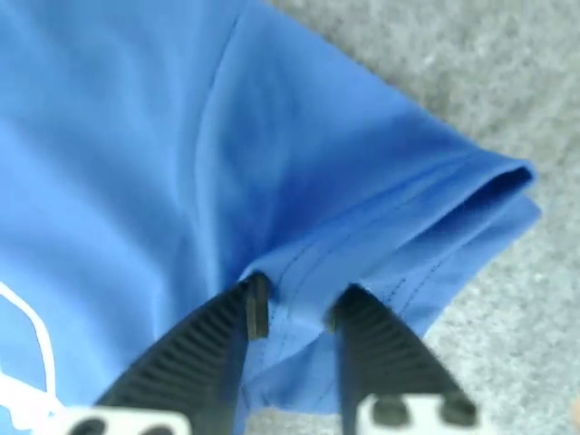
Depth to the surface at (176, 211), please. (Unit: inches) 5.2
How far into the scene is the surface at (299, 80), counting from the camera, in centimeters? 11.4
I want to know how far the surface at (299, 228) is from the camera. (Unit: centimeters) 12.9
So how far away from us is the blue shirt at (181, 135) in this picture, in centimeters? 12.1
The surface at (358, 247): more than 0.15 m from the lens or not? no
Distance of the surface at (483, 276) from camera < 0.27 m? yes
